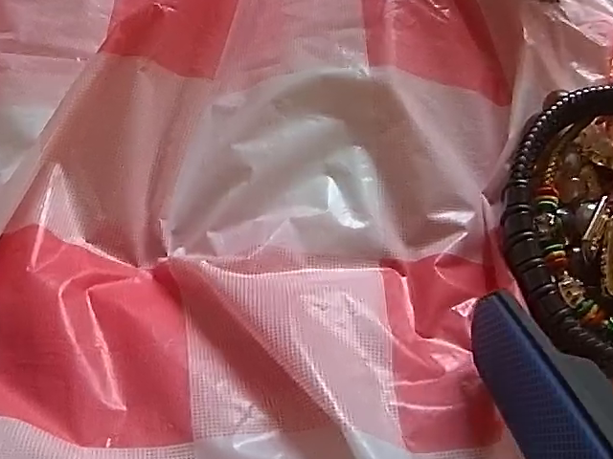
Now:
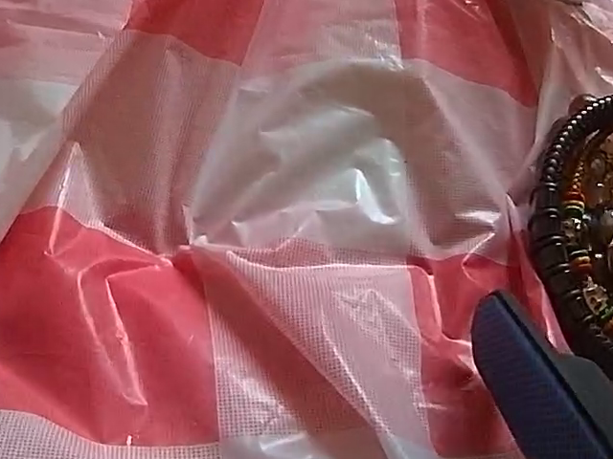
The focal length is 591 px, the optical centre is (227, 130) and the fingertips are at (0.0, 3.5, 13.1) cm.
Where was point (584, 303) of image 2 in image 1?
[560, 297]
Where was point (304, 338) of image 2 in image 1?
[274, 341]
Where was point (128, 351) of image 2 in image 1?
[107, 359]
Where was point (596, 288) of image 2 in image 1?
[572, 281]
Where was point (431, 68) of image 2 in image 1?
[400, 74]
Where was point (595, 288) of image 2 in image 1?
[571, 281]
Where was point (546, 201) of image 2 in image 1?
[516, 197]
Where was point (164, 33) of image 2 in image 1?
[136, 55]
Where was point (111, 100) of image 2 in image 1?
[88, 121]
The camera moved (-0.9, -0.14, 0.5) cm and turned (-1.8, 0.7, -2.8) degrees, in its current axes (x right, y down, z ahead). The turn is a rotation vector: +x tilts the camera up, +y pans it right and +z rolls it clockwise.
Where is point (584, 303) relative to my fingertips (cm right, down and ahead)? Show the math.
Match in image 1: (560, 297)
Lens distortion: too large to triangulate
Estimated depth ≈ 11.2 cm
Right of the camera ≈ 8.1 cm
Down from the camera ≈ 3.9 cm
Offset = (right, down, depth) − fingertips = (8.1, 3.9, 11.2) − (0.0, 3.5, 13.1) = (8.1, 0.4, -1.9) cm
Would closing now pinch that exact spot? no
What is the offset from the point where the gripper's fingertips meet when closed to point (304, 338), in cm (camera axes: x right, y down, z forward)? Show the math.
Match in image 1: (274, 341)
Lens distortion: small
Corrected for the turn = (274, 341) rotated by (1.8, -0.7, 2.8) degrees = (256, 322)
Disparity in x = 256 − 304 = -48 px
Pixels from centre = 256 − 227 = 29 px
Depth = (focal length × move right − pixels from centre × move ahead) ÷ disparity = (591 × (-0.9) − 29 × 0.5) ÷ (-48) = (-531.9 − 14.5) ÷ (-48) = -546.4 ÷ (-48) = 11.4 cm
Right of the camera ≈ 1.6 cm
Down from the camera ≈ 4.2 cm
Offset = (right, down, depth) − fingertips = (1.6, 4.2, 11.4) − (0.0, 3.5, 13.1) = (1.6, 0.7, -1.7) cm
Would closing now pinch that exact spot? yes
